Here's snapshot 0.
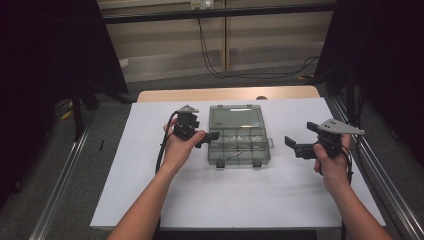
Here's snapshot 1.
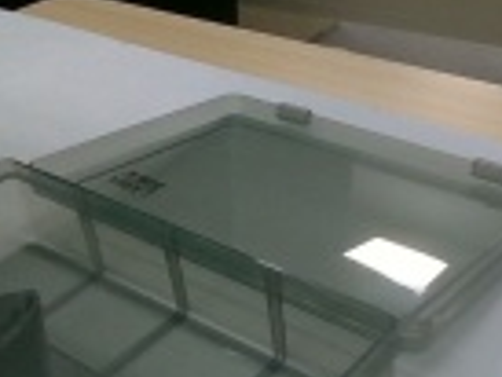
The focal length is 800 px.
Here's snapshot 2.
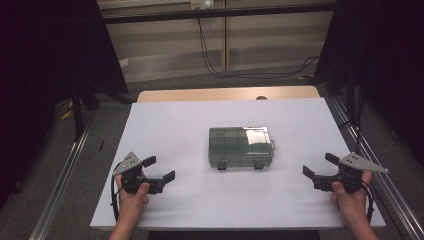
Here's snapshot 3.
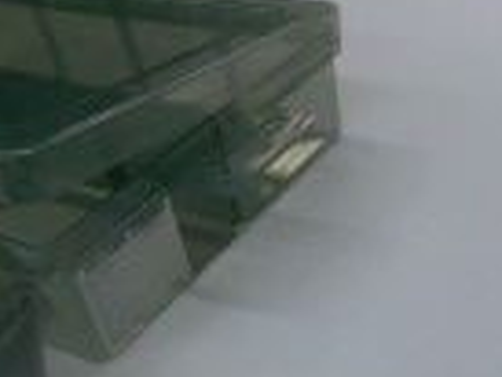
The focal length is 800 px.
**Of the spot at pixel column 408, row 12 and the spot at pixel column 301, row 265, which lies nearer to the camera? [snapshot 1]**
The spot at pixel column 301, row 265

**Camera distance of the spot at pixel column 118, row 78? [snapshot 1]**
0.507 m

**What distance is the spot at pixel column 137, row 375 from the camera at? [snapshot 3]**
0.208 m

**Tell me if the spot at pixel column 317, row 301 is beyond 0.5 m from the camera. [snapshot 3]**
No

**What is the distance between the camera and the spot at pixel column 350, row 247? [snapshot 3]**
0.235 m

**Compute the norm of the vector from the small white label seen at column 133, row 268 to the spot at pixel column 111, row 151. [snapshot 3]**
0.030 m

